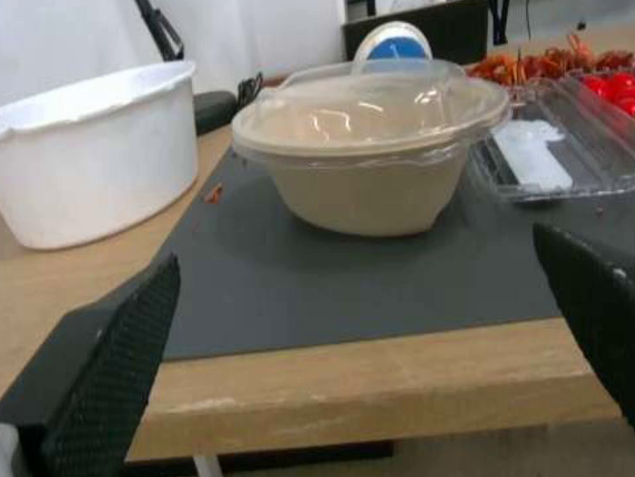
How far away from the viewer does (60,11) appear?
30.55 inches

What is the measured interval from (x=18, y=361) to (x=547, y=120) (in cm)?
42.6

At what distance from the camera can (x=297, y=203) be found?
0.969 feet

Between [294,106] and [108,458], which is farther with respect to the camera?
[294,106]

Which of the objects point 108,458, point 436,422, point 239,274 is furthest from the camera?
point 239,274

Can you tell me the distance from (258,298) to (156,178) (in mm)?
193

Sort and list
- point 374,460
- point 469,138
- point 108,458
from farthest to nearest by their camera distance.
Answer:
point 374,460
point 469,138
point 108,458

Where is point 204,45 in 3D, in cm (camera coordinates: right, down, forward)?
(-21.1, -27.1, 78.7)

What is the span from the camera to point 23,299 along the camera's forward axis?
13.27 inches

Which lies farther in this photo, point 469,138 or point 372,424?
point 469,138

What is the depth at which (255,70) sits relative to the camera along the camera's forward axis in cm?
78.6

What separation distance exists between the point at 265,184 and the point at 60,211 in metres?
0.182

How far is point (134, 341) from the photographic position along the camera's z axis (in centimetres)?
9.6

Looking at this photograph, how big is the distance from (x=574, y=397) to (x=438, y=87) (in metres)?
0.174

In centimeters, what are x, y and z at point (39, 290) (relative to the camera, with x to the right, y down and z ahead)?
(-22.5, 3.1, 34.3)

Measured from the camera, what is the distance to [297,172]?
269 millimetres

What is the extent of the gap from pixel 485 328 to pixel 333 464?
102.5 centimetres

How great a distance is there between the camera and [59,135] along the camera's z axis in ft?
1.114

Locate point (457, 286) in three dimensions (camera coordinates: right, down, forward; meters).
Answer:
(0.078, 0.020, 0.239)

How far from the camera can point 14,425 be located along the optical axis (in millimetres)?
69

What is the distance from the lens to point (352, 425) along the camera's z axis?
0.653ft

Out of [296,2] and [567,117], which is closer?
[567,117]

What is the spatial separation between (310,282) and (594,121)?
24.3 cm
